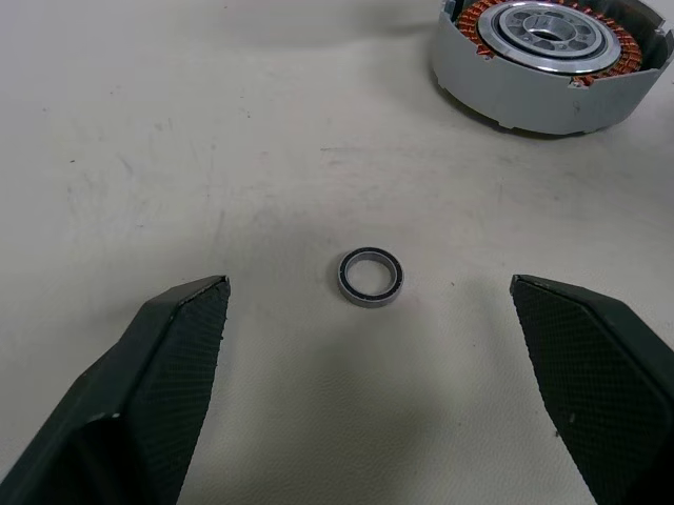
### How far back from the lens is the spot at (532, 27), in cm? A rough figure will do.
19 cm.

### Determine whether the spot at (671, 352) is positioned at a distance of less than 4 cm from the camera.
No.

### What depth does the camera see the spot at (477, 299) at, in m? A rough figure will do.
0.13 m.

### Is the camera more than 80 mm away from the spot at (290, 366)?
Yes.

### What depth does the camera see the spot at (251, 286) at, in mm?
132 mm.

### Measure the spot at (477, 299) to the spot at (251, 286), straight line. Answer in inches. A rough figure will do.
3 in.

